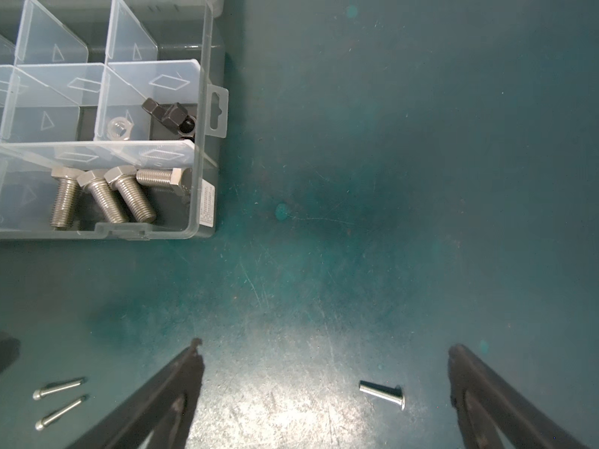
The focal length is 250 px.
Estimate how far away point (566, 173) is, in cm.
24.7
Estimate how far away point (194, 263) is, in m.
0.235
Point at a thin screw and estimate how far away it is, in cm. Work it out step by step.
Pixel: (383, 394)
Endpoints: (361, 381), (404, 401)
Apparent size = √((404 - 361)² + (401 - 381)²) = 47 px
Actual size ≈ 3.8 cm
Distance from the camera = focal length · actual size / apparent size = 250 · 3.8 / 47 = 20.2 cm
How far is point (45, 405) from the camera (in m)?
0.217
